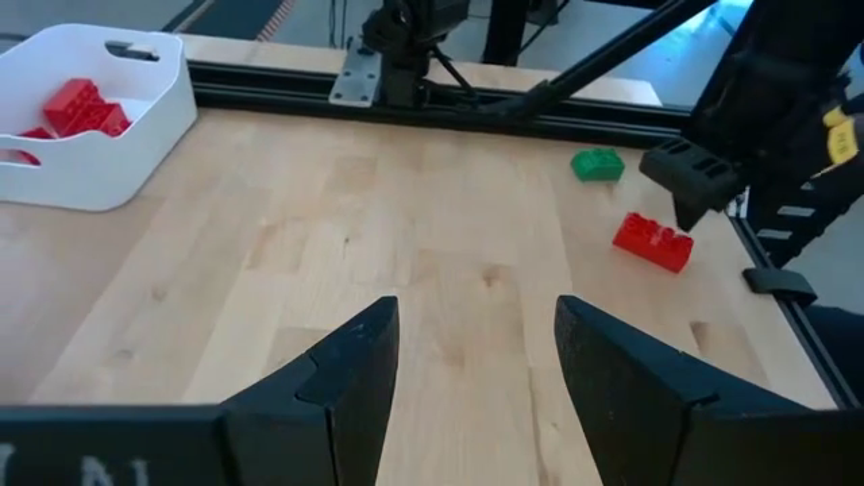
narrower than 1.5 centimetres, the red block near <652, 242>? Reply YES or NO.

NO

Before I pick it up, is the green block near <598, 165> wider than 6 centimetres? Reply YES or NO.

NO

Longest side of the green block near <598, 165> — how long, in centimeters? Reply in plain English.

The estimate for the length of the green block near <598, 165> is 5.5 centimetres.

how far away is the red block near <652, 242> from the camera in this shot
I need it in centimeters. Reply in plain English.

The range from the camera to the red block near <652, 242> is 39.3 centimetres.

